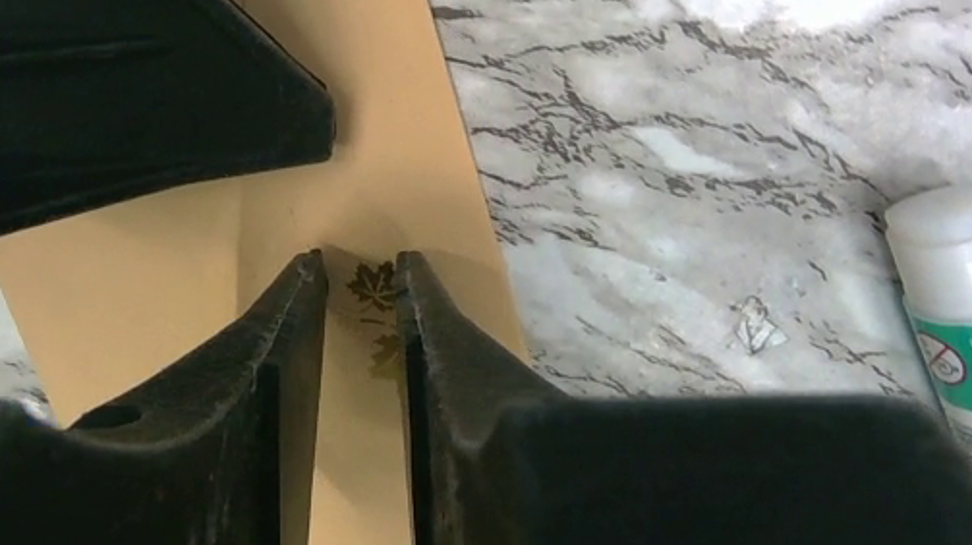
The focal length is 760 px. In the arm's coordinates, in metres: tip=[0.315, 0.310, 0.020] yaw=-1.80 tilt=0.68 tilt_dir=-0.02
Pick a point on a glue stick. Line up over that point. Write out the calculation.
Glue stick: at (943, 232)
Spot straight below the gripper: (362, 262)
Gap right in the image ≈ 0.097 m
Gap up in the image ≈ 0.014 m
Image right, in the arm's axes = (cos(yaw), sin(yaw)) = (cos(-1.80), sin(-1.80)) = (-0.227, -0.974)
Image up, in the arm's axes = (-sin(yaw), cos(yaw)) = (0.974, -0.227)
Move = gap right × image right + gap up × image up = 0.097 × (-0.227, -0.974) + 0.014 × (0.974, -0.227) = (-0.008, -0.098) m
Goal = tip + move = (0.315, 0.310) + (-0.008, -0.098) = (0.307, 0.212) m
Distance to move = √((-0.008)² + (-0.098)²) = 0.098 m
Lined up to begin with (within 0.02 m)? 0.098 ≥ 0.02, so no
